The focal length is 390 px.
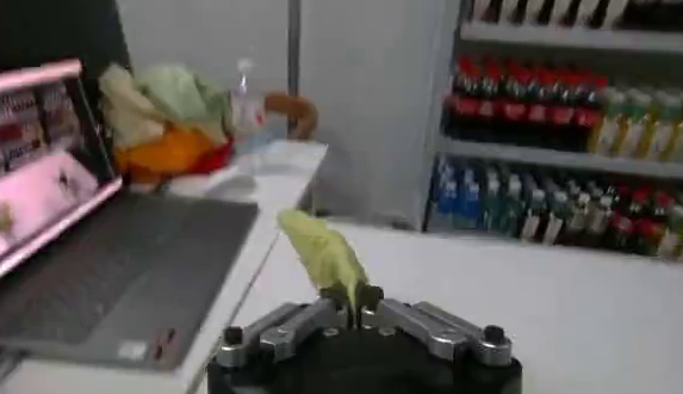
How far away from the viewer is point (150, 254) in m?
0.545

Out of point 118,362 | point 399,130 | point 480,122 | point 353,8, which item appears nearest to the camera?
point 118,362

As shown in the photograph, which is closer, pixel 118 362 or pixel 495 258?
pixel 118 362

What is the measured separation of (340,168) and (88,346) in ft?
5.540

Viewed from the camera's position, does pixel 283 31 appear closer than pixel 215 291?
No

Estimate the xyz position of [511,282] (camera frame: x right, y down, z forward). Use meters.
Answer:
(0.239, 0.120, 0.559)

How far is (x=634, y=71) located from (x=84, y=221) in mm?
1785

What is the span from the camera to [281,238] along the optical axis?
62.9 cm

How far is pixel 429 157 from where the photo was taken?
1284 millimetres

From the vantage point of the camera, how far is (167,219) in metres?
0.640

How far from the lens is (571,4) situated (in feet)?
3.741

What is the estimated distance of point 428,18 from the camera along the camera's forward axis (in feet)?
5.481

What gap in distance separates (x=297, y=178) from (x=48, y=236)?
1.482ft

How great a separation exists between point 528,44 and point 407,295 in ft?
4.279

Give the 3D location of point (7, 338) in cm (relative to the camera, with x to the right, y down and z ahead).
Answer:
(-35.3, 14.9, 40.1)

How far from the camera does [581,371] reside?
0.427 meters

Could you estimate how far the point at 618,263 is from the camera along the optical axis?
61.6cm

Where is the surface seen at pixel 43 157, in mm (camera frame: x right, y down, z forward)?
(-419, -56, 534)

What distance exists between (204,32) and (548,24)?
1.474 meters

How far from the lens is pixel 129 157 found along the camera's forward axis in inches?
29.62

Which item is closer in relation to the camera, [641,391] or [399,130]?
[641,391]

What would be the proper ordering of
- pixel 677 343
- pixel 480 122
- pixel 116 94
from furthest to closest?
pixel 480 122 > pixel 116 94 > pixel 677 343

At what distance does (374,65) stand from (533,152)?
2.730 ft
